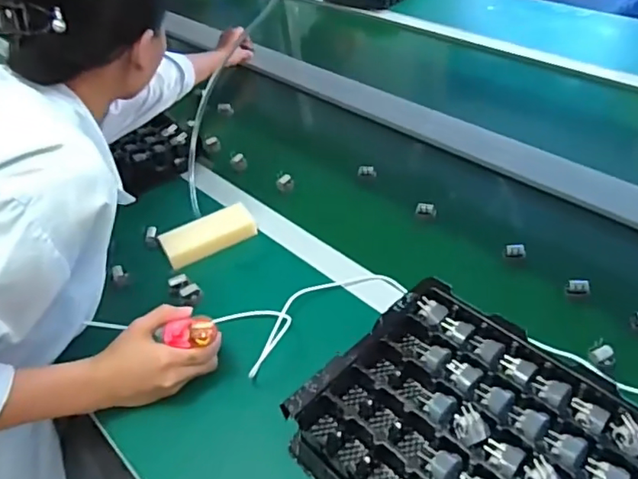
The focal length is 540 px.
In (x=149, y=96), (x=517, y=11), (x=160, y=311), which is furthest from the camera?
(x=517, y=11)

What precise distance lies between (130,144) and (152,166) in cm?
6.1

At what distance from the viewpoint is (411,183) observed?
158.1 cm

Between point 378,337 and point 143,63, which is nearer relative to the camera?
point 378,337

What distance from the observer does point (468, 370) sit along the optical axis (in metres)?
0.479

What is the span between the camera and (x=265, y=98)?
165.4 centimetres

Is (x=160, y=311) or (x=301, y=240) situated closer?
(x=160, y=311)

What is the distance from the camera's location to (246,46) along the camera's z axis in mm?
1186

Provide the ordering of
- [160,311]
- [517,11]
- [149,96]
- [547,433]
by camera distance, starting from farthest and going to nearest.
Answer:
[517,11], [149,96], [160,311], [547,433]

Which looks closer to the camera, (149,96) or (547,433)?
(547,433)

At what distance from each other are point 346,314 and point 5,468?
37.8 cm

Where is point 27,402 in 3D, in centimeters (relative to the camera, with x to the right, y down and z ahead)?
(-25.7, 14.3, 50.5)

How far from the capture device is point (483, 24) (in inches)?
54.12

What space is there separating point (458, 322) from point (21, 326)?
398 millimetres

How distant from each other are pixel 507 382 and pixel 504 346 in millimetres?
37

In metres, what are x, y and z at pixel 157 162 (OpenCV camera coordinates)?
(-0.241, -0.117, 0.828)

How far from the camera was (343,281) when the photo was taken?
2.194 feet

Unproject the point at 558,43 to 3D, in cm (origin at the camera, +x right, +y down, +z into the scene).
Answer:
(62.4, -51.1, 135.3)

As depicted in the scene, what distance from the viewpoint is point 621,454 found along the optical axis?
15.92 inches

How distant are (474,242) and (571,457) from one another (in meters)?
1.161

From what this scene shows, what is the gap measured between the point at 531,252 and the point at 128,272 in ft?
3.463

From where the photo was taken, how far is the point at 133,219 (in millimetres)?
772

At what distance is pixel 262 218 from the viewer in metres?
0.750
